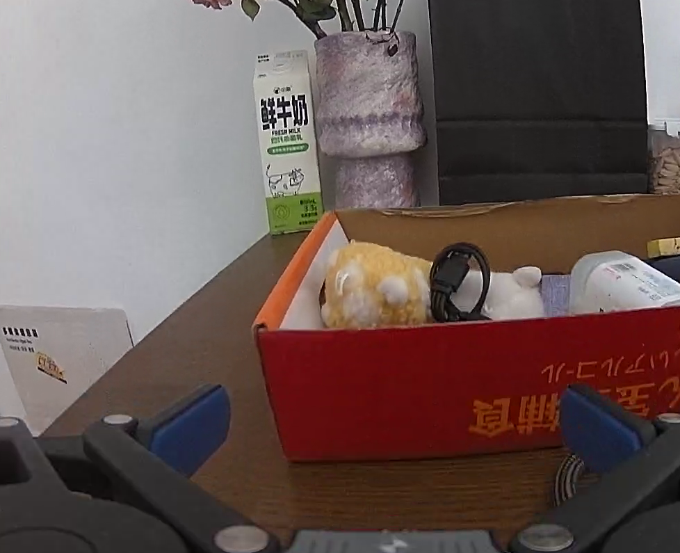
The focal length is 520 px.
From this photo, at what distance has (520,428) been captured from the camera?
8.51 inches

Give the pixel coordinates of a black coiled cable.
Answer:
(456, 278)

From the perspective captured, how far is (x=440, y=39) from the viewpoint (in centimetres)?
55.2

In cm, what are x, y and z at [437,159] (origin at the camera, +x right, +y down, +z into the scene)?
(11.4, -13.7, 59.3)

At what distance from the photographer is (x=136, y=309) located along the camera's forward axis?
0.91m

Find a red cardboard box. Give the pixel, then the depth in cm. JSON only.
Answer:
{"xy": [539, 372], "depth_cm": 20.4}

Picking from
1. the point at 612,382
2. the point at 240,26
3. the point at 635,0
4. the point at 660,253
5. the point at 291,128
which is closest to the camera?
the point at 612,382

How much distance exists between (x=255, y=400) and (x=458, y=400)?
13.5 cm

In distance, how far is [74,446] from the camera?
0.298 ft

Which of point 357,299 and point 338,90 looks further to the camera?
point 338,90

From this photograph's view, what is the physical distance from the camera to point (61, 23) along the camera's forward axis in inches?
29.81

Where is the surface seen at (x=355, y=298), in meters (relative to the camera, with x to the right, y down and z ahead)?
(0.008, 0.011, 0.261)

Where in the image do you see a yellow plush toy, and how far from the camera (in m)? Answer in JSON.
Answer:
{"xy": [373, 292], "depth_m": 0.258}

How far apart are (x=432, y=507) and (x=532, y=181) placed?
0.47 meters

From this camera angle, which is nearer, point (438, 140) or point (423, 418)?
point (423, 418)

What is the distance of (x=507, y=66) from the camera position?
545mm

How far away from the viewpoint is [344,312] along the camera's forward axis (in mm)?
267

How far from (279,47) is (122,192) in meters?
0.37

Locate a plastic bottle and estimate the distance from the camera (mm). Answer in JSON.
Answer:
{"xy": [623, 282], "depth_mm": 231}

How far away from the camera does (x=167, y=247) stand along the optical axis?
84.9 centimetres
